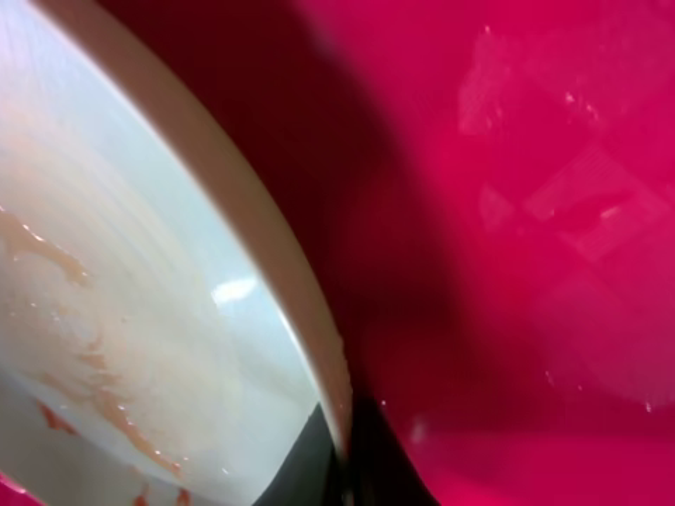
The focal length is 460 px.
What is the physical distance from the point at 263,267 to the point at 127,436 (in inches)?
4.34

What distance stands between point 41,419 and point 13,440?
0.011m

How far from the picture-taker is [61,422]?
6.41 inches

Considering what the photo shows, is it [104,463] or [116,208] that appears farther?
[104,463]

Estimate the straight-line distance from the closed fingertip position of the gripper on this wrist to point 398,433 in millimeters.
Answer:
13

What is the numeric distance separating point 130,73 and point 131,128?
1.3 centimetres

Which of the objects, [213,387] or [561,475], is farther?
[213,387]

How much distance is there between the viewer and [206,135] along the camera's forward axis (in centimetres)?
7.6

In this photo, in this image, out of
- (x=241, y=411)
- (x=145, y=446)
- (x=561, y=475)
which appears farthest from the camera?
(x=145, y=446)

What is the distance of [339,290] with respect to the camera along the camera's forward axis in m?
0.085

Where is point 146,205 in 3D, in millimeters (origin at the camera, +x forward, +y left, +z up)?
(93, 38, 10)

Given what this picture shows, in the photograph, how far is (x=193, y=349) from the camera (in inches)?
4.40

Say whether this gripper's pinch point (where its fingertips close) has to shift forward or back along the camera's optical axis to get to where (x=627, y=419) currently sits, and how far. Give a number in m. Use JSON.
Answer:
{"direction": "back", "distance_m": 0.021}

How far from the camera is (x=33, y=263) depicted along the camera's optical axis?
0.123 m

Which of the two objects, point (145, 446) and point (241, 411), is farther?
point (145, 446)

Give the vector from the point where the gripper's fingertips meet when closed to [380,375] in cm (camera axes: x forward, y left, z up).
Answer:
(-0.3, -0.7, 1.0)

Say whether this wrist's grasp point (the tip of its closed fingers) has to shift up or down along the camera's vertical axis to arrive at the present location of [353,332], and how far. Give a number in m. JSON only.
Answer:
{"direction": "up", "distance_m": 0.019}

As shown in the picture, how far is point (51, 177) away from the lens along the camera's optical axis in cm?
10.1

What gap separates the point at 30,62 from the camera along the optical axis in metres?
0.086

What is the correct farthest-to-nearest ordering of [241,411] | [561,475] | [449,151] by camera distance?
[241,411], [561,475], [449,151]

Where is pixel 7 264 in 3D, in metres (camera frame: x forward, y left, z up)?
(0.128, 0.092, -0.003)

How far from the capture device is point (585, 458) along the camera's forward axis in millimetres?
81

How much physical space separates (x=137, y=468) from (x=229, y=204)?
0.417 feet

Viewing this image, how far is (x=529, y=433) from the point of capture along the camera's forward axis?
0.084 metres

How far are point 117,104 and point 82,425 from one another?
0.415 ft

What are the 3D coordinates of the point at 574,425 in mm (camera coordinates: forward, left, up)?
(78, -41, -30)

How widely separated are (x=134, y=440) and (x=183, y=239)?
9.3 cm
